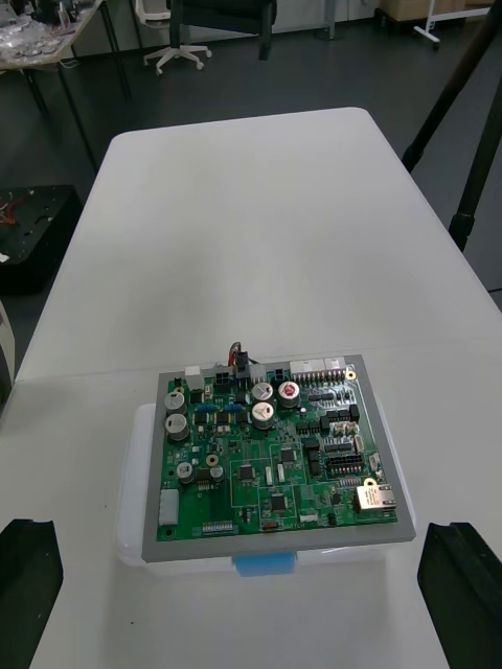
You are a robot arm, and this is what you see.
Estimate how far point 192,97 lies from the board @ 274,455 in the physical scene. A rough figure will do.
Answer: Approximately 3.8 m.
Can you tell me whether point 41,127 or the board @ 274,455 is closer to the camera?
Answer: The board @ 274,455.
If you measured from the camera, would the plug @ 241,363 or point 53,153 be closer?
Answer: The plug @ 241,363.
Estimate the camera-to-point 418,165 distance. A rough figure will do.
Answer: Approximately 2.4 m.
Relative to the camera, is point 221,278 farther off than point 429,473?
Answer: Yes.
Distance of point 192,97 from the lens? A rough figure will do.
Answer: Approximately 3.5 m.
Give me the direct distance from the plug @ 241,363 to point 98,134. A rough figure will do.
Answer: Approximately 3.4 m.
